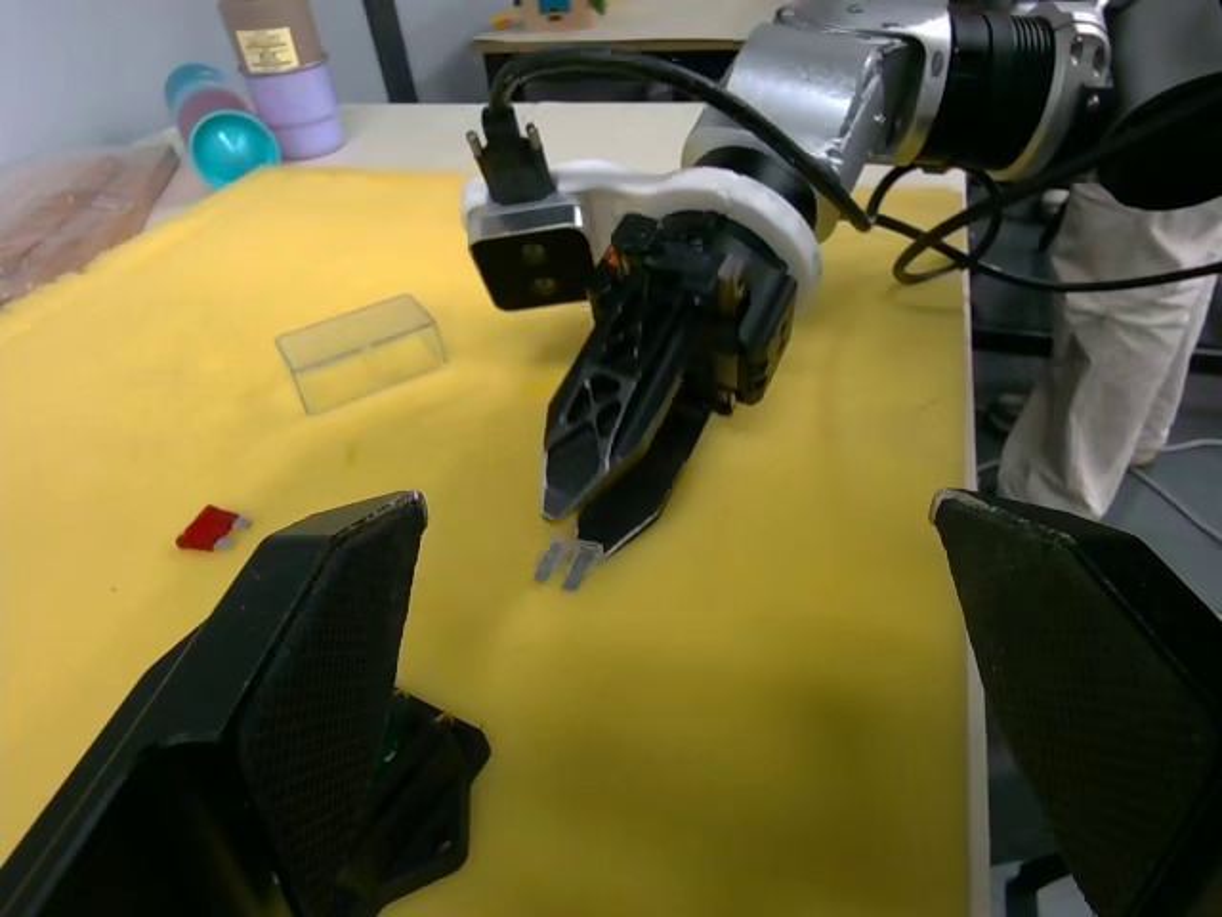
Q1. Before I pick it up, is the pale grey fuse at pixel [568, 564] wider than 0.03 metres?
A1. nope

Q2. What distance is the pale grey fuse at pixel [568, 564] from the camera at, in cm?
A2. 23.5 centimetres

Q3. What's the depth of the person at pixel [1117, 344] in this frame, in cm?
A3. 94.8 centimetres

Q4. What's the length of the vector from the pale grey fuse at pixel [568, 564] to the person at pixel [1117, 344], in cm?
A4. 100.1 centimetres

